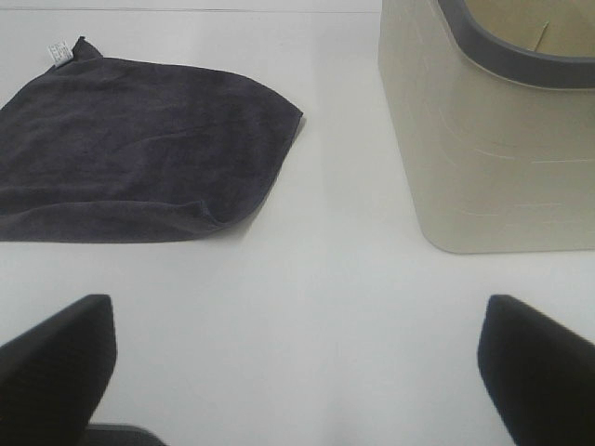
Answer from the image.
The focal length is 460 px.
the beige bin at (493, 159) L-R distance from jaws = right by 13.5cm
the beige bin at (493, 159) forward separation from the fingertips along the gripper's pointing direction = 19.9cm
